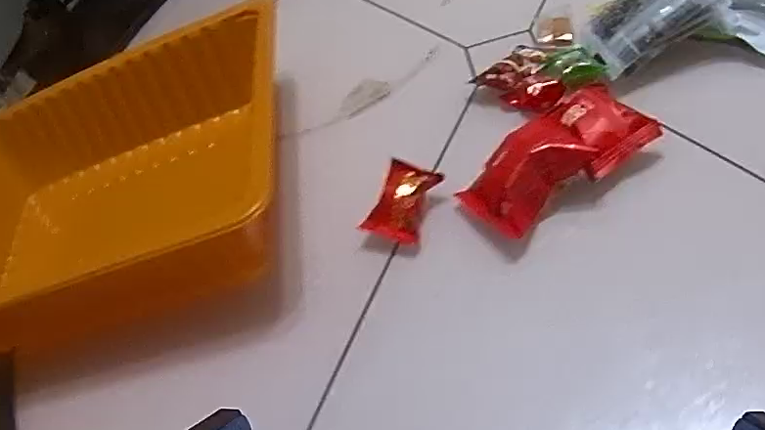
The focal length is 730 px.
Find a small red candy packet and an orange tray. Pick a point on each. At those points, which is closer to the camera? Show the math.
Small red candy packet: pixel (396, 216), depth ≈ 37.5 cm
Orange tray: pixel (119, 194), depth ≈ 46.0 cm
Depths: 37.5 < 46.0
Closer to the camera: small red candy packet
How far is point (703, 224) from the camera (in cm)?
34.7
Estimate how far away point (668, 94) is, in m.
0.411
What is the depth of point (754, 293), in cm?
31.5
